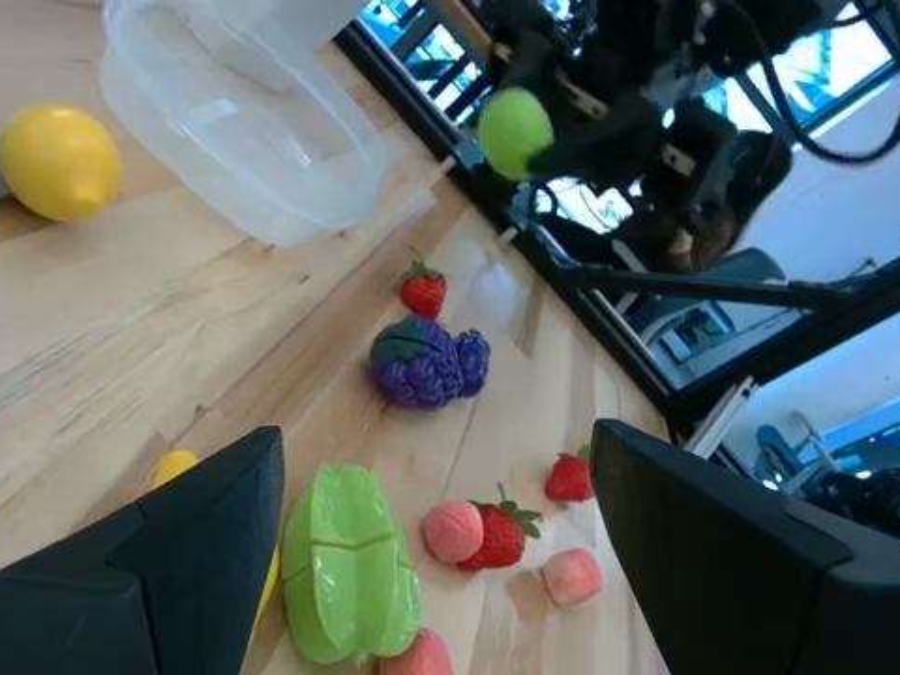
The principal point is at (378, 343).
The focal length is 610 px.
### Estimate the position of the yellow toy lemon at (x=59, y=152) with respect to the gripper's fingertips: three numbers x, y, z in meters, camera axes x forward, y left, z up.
(0.116, 0.130, 0.091)

